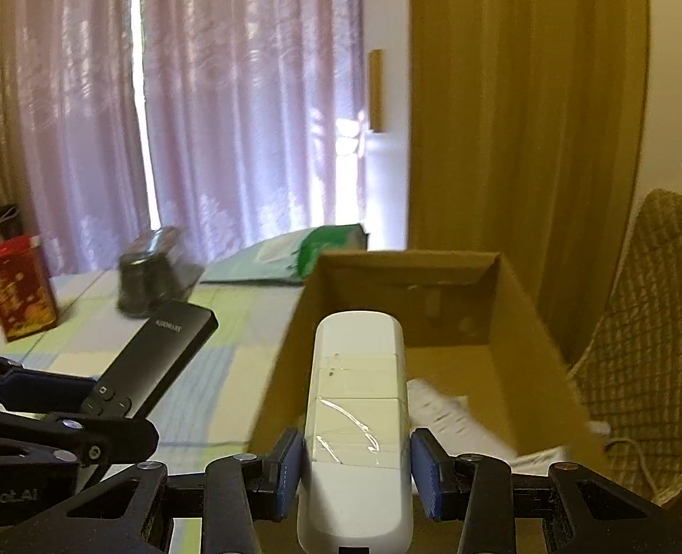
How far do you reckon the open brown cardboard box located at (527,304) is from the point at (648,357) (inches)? 18.8 in
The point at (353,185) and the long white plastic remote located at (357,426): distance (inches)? 58.3 in
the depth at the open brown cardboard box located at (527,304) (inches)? 14.7 in
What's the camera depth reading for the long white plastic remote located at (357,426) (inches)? 5.4 in
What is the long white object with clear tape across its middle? It is a remote control, seen from the back.
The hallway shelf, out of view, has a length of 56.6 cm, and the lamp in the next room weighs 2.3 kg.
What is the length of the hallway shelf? The hallway shelf is 56.6 cm long.
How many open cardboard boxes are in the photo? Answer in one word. One
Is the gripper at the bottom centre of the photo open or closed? The gripper is closed around an object.
